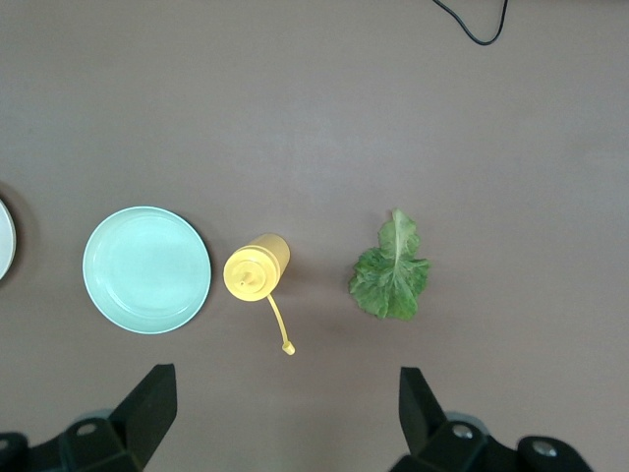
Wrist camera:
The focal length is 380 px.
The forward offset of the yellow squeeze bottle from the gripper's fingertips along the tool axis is 26.2 centimeters.
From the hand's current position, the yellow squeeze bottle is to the left.
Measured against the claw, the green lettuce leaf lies right.
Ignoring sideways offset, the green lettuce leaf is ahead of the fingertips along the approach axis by 41.3 centimeters.
